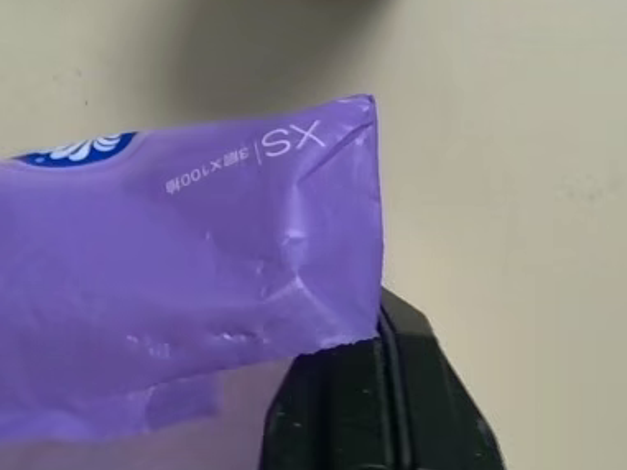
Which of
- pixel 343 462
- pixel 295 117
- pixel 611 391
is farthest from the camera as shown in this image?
pixel 611 391

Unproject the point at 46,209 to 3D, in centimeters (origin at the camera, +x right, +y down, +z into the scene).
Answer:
(-3.9, -0.4, 9.4)

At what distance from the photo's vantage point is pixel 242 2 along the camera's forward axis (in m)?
0.189

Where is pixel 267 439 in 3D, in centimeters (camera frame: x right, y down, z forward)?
(-0.5, 2.2, 6.9)

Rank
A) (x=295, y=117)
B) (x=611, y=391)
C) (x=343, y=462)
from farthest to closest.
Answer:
1. (x=611, y=391)
2. (x=295, y=117)
3. (x=343, y=462)

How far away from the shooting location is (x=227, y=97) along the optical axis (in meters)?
0.182

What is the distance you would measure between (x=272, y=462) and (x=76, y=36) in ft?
0.511

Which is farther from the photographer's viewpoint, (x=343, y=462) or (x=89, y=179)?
(x=89, y=179)

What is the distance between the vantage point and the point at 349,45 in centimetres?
18.9

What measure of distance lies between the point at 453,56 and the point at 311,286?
129mm

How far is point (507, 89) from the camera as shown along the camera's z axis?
0.188m

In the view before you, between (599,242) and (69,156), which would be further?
(599,242)

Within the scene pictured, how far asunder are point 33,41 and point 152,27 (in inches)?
1.32

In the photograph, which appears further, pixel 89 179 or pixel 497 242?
pixel 497 242

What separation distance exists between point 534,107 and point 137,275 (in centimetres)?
13.9

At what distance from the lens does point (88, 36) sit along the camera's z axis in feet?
0.606

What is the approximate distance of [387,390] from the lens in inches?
2.99

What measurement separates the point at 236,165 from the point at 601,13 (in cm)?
15.4

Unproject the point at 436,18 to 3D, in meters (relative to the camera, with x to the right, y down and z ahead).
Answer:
(0.036, -0.064, 0.192)

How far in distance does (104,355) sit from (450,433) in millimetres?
45

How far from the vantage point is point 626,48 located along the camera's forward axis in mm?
193

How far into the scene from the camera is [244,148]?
0.093m

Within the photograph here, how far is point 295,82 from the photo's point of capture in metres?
0.185
